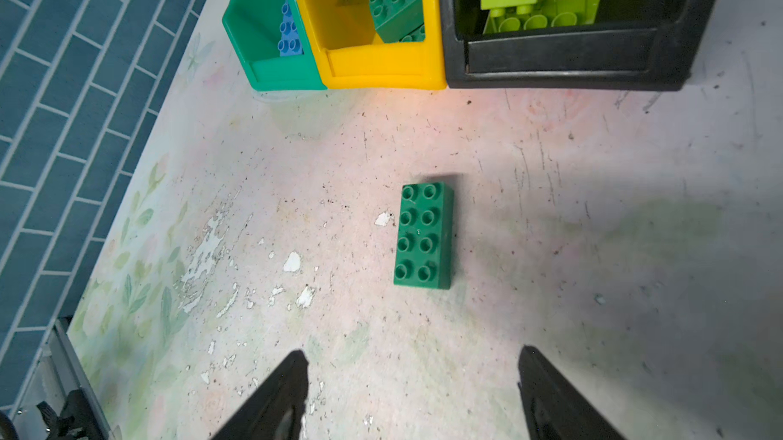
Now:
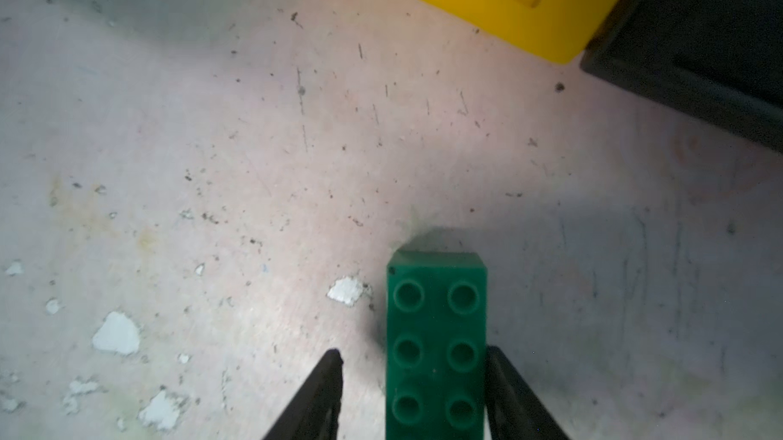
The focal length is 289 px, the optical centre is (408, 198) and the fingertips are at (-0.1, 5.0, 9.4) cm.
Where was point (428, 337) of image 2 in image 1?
[413, 211]
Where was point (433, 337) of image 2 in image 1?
[415, 211]
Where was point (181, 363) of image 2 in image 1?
[314, 271]
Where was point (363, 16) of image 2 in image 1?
[387, 104]
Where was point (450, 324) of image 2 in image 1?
[423, 203]
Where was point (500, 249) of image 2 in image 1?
[450, 181]
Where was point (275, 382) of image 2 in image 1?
[352, 272]
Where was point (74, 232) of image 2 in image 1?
[282, 220]
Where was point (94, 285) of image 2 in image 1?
[286, 241]
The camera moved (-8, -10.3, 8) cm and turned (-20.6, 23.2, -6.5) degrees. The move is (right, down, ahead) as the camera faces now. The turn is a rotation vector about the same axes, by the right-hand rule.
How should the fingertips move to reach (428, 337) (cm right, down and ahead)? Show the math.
Match in image 1: (413, 211)
Lens distortion: small
With the camera's turn undone = (413, 211) rotated by (20.6, -23.2, 6.5) degrees = (291, 92)
Disparity in y = 92 - 337 = -245 px
Pixels from centre = 92 - 198 = -106 px
Depth = (focal length * move down - pixels from centre * move ahead) / disparity = (289 * (-10.3) - (-106) * 8) / (-245) = (-2976.7 - (-848)) / (-245) = -2128.7 / (-245) = 8.7 cm
Right of the camera ≈ 0.6 cm
Down from the camera ≈ 3.9 cm
From the fingertips = (right, down, depth) - fingertips = (0.6, 3.9, 8.7) - (-0.1, 5.0, 9.4) = (0.7, -1.1, -0.7) cm
Is that point where the fingertips would close? maybe
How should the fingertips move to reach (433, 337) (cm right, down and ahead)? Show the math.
Match in image 1: (415, 211)
Lens distortion: small
With the camera's turn undone = (415, 211) rotated by (20.6, -23.2, 6.5) degrees = (293, 93)
Disparity in y = 93 - 337 = -244 px
Pixels from centre = 93 - 198 = -105 px
Depth = (focal length * move down - pixels from centre * move ahead) / disparity = (289 * (-10.3) - (-105) * 8) / (-244) = (-2976.7 - (-840)) / (-244) = -2136.7 / (-244) = 8.8 cm
Right of the camera ≈ 0.8 cm
Down from the camera ≈ 3.9 cm
From the fingertips = (right, down, depth) - fingertips = (0.8, 3.9, 8.8) - (-0.1, 5.0, 9.4) = (0.9, -1.1, -0.6) cm
Is that point where the fingertips would close? maybe
